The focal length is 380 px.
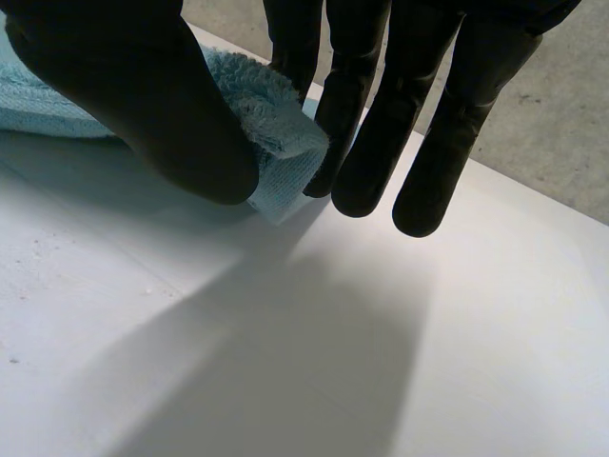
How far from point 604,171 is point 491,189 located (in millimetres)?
186

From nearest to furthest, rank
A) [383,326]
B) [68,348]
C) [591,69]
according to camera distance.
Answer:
1. [68,348]
2. [383,326]
3. [591,69]

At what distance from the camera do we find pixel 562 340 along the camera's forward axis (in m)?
0.227

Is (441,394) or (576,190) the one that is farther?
(576,190)

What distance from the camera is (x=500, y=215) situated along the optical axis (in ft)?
1.279

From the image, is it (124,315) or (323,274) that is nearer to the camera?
(124,315)

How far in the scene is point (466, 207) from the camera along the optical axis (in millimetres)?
376

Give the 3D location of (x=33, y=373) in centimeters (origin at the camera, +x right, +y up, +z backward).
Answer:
(-8.5, -4.7, -11.8)

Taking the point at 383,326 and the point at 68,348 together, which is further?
the point at 383,326

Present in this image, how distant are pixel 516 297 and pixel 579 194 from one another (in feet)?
1.318

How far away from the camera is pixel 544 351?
0.211 m

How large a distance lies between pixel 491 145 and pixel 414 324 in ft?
1.548

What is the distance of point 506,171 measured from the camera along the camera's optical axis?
22.37 inches

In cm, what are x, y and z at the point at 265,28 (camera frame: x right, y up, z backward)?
(-6.3, 35.1, -66.3)

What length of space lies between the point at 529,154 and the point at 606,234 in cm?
14.6

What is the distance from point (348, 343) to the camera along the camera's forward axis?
0.166 meters

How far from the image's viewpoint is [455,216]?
338 millimetres

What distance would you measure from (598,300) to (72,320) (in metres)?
0.350

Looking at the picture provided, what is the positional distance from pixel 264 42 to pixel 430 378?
656 mm

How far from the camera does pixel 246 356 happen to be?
14.4 cm

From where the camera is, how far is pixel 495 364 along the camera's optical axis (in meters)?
0.190

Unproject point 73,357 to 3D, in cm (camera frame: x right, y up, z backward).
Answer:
(-7.6, -4.4, -12.5)

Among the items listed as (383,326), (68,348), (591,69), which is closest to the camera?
(68,348)
